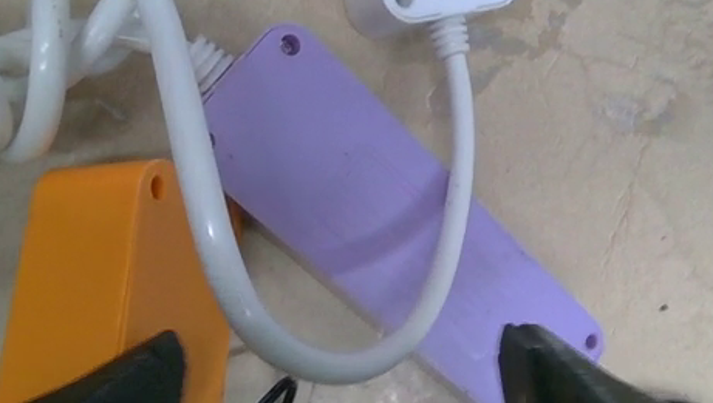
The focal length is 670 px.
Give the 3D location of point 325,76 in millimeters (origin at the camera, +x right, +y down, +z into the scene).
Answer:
(-8, -35, 190)

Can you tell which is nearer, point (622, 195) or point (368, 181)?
point (368, 181)

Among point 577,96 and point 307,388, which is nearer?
point 307,388

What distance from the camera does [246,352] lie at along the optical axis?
8.53 inches

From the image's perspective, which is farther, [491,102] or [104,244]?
[491,102]

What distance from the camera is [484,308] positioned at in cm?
21.3

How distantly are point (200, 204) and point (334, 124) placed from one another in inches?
3.09

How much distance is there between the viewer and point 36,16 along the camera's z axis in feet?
0.472

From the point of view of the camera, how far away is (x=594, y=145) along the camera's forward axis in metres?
0.266

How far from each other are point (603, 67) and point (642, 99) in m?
0.024

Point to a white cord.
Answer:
[449,207]

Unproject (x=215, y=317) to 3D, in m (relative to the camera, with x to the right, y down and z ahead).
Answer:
(-0.037, 0.031, 0.176)

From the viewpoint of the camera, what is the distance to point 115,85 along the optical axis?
20.0 centimetres

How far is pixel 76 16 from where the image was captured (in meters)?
0.196

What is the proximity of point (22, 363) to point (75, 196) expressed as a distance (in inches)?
1.54

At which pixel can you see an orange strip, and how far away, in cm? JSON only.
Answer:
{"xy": [109, 269], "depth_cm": 14.8}

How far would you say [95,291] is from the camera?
0.484 feet

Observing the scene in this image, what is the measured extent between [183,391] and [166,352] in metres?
0.016

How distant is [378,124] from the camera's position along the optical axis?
0.642 feet
